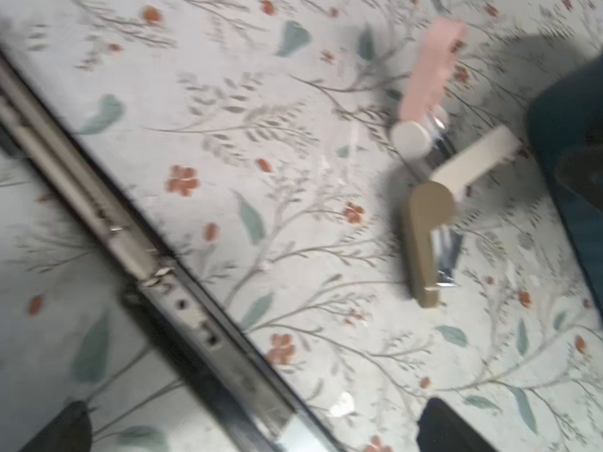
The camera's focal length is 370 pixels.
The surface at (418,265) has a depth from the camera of 0.225 meters.
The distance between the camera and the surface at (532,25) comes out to 0.375 meters.
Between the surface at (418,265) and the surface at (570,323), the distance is 0.152 meters.
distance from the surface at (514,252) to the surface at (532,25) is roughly 0.225 meters
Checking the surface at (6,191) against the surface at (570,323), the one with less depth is the surface at (6,191).
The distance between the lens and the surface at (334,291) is 0.213 meters.
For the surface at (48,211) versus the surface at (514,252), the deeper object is the surface at (514,252).
